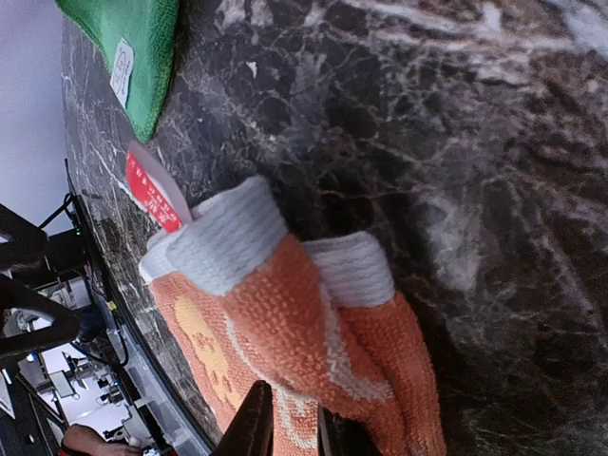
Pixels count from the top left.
### If the gripper pushed the red tag seen at <144, 190> sideways away from itself, which way would the red tag seen at <144, 190> slide, right or left, from the camera's view?
left

### If horizontal pixel positions are counted from the image's right edge, is the red tag seen at <144, 190>'s value smaller or larger than the gripper's?
larger

